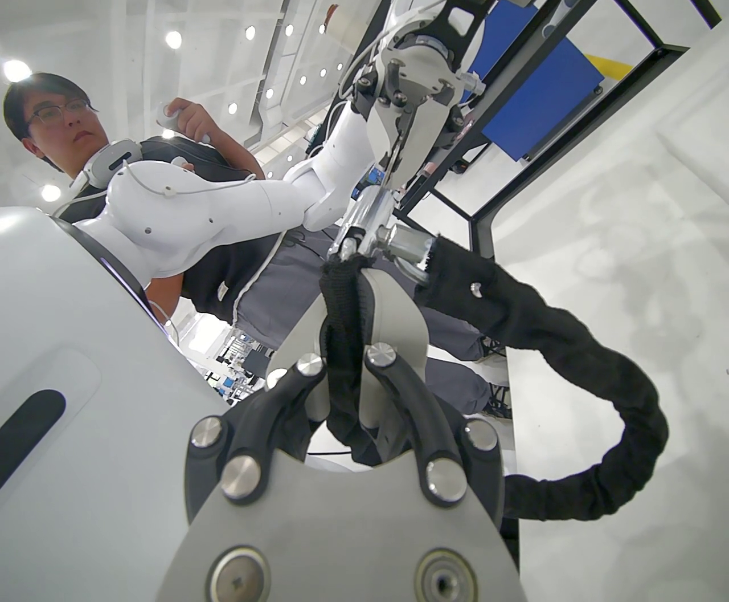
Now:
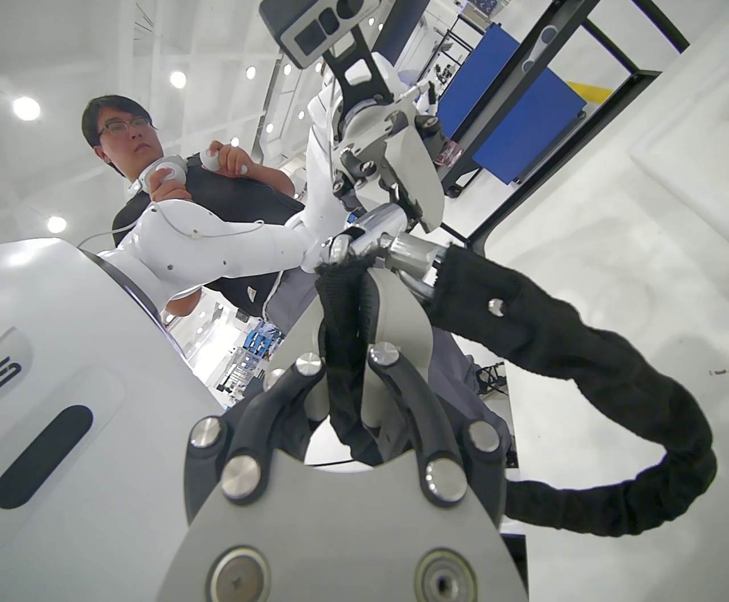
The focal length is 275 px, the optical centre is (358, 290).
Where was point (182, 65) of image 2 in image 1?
[178, 24]
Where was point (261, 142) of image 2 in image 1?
[260, 108]
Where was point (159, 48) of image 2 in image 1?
[153, 6]
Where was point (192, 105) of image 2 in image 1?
[188, 67]
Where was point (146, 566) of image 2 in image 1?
[129, 551]
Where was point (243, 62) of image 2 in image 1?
[242, 22]
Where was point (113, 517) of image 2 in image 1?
[92, 504]
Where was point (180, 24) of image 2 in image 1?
out of view
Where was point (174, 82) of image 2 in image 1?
[170, 42]
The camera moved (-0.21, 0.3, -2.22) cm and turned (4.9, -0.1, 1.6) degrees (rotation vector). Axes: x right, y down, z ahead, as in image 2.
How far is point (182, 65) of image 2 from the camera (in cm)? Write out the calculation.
In image 1: (178, 24)
Lens distortion: too large to triangulate
Estimated depth ≈ 334.8 cm
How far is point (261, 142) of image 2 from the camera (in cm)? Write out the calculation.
In image 1: (260, 108)
Lens distortion: small
Without the rotation = (260, 108) rotated by (-4.9, 0.1, -1.6) degrees = (261, 143)
Shift in y = 143 - 142 = 1 px, too small to triangulate
Estimated depth ≈ 553.2 cm
